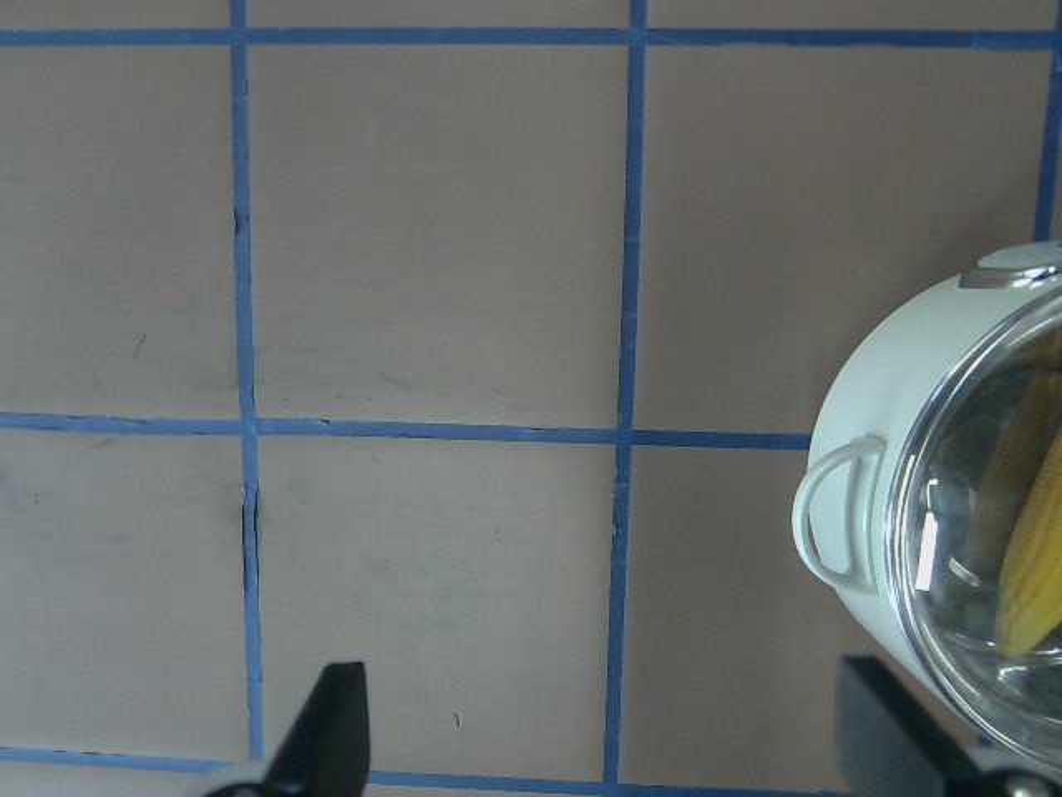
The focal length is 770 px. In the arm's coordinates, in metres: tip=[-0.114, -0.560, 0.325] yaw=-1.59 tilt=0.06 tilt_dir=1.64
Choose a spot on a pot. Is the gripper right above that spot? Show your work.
Pot: pixel (863, 399)
Spot straight below the gripper: (588, 435)
Gap right in the picture ≈ 0.138 m
Gap up in the picture ≈ 0.032 m
Picture right, in the arm's axes = (cos(yaw), sin(yaw)) = (cos(-1.59), sin(-1.59)) = (-0.019, -1.000)
Picture up, in the arm's axes = (-sin(yaw), cos(yaw)) = (1.000, -0.019)
Move = gap right × picture right + gap up × picture up = 0.138 × (-0.019, -1.000) + 0.032 × (1.000, -0.019) = (0.029, -0.139) m
Goal = tip + move = (-0.114, -0.560) + (0.029, -0.139) = (-0.085, -0.699) m
Distance to move = √(0.029² + (-0.139)²) = 0.142 m
Lined up (within 0.02 m)? 0.142 ≥ 0.02, so no
